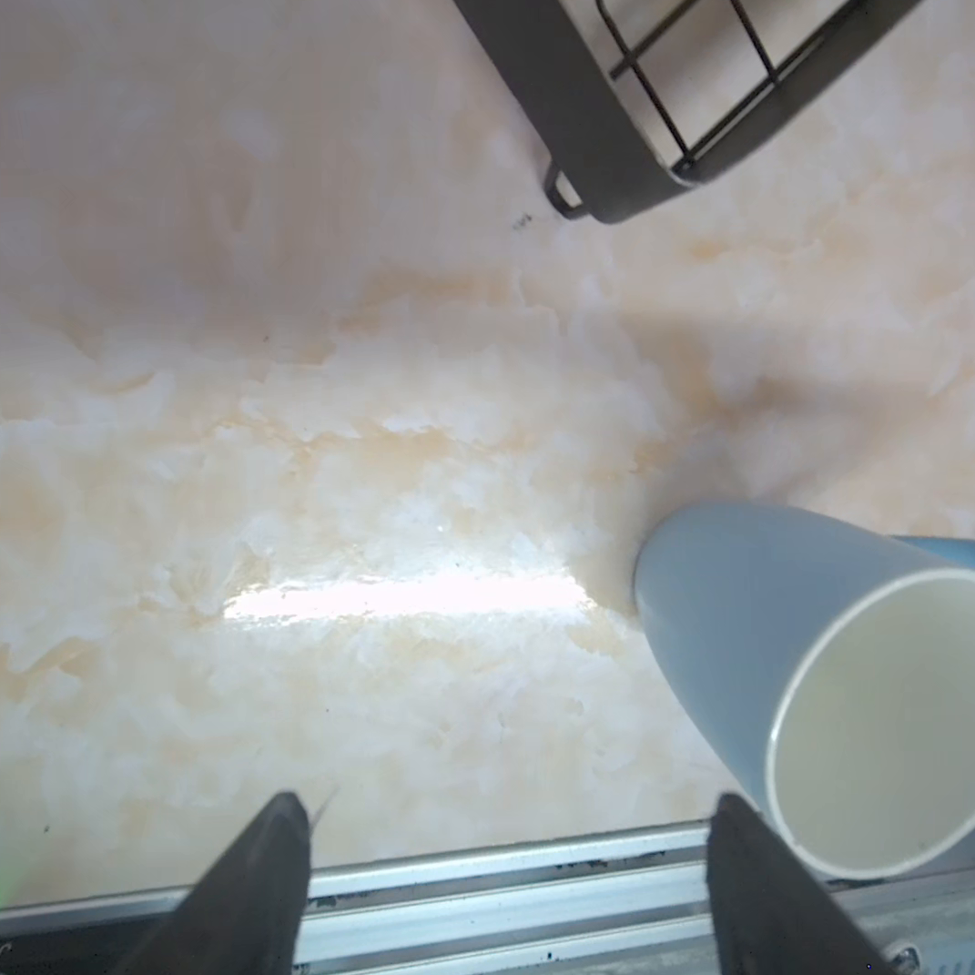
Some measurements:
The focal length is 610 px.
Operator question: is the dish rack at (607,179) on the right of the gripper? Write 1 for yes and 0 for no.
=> 1
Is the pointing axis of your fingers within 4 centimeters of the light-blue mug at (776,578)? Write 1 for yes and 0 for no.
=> 0
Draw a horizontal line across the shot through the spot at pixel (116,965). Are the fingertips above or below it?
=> above
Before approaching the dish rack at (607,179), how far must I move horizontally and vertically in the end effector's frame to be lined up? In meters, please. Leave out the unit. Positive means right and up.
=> [0.030, 0.082]
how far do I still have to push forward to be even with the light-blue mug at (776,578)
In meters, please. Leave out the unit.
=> 0.076
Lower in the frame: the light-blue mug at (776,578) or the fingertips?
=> the fingertips
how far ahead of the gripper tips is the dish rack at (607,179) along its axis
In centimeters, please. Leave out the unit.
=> 11.8
